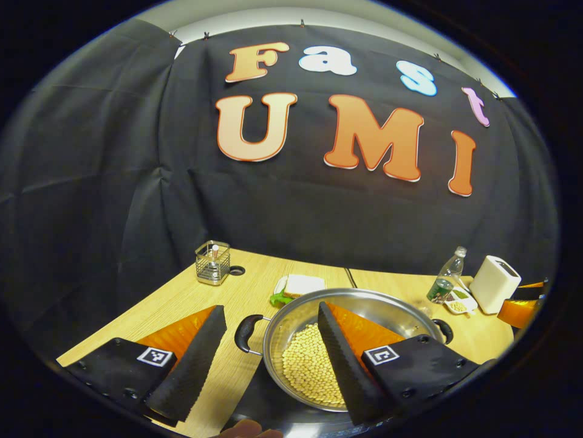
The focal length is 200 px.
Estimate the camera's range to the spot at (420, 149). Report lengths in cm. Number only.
56.3

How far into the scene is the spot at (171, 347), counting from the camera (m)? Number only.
0.063

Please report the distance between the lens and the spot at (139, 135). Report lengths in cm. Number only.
55.8

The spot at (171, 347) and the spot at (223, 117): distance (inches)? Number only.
31.2

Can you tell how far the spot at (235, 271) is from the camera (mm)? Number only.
623

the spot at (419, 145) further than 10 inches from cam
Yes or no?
Yes

